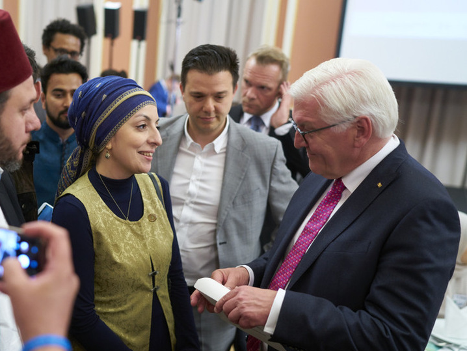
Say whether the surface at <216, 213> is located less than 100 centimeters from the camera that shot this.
nope

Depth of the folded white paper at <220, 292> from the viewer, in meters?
roughly 1.541 meters

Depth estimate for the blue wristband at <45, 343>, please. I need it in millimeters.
roughly 915 millimeters

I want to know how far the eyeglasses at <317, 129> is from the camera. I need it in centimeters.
roughly 151.6 centimeters

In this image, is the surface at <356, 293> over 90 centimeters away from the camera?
yep

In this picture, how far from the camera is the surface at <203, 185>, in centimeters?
roughly 215.7 centimeters

